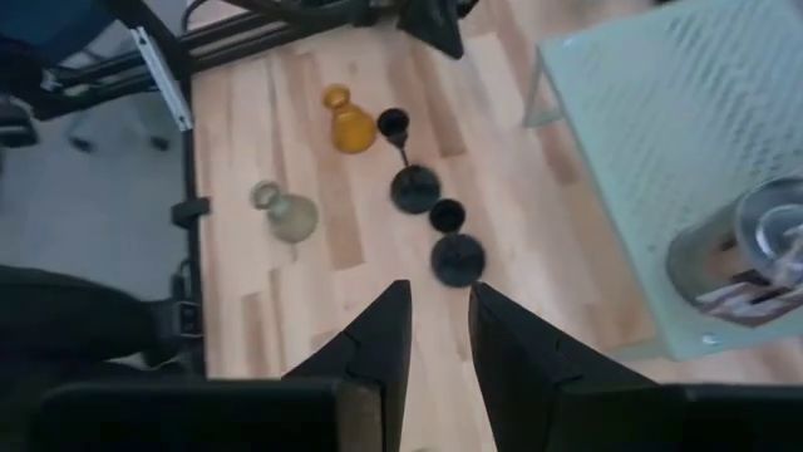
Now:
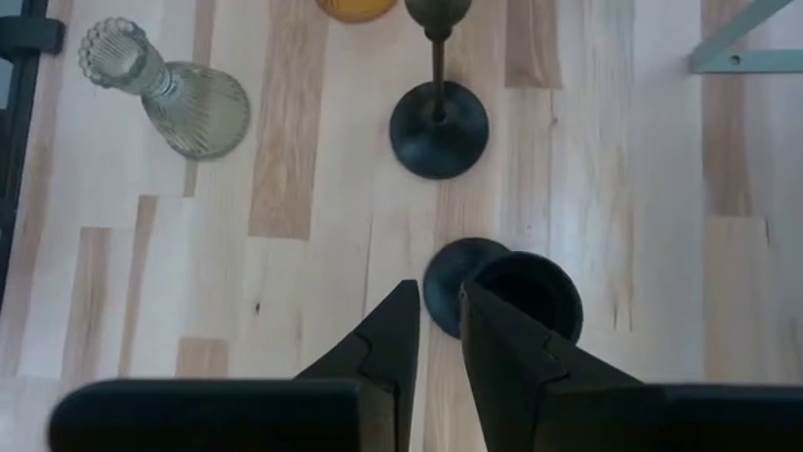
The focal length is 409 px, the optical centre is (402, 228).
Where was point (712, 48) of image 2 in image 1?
[530, 113]
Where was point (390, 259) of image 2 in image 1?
[410, 259]
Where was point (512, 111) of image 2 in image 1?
[448, 169]
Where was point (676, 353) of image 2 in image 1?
[571, 258]
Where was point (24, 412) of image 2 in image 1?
hidden
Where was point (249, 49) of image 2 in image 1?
[308, 181]
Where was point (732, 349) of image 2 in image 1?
[597, 247]
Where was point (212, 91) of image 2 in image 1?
[297, 204]
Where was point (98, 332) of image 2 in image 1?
[262, 350]
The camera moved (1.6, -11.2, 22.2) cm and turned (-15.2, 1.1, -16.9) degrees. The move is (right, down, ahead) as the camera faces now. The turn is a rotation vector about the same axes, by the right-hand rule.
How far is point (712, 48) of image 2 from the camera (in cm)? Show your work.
Same point in image 1: (530, 113)
Lens distortion: small
Without the rotation = (530, 113) rotated by (15.2, -1.1, 16.9) degrees = (582, 34)
Shift in x = 582 − 712 = -130 px
Pixels from centre = 582 − 402 = 180 px
Depth = (focal length × move right − pixels from centre × move ahead) / shift = (409 × 1.6 − 180 × 22.2) / (-130) = (654.4 − 3996) / (-130) = -3341.6 / (-130) = 25.7 cm
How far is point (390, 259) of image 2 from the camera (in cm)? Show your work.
Same point in image 1: (410, 259)
Lens distortion: small
Without the rotation = (410, 259) rotated by (15.2, -1.1, 16.9) degrees = (409, 151)
Shift in y = 151 − 259 = -108 px
Pixels from centre = 151 − 228 = -77 px
Depth = (focal length × move down − pixels from centre × move ahead) / shift = (409 × (-11.2) − (-77) × 22.2) / (-108) = (-4580.8 − (-1709.4)) / (-108) = -2871.4 / (-108) = 26.6 cm
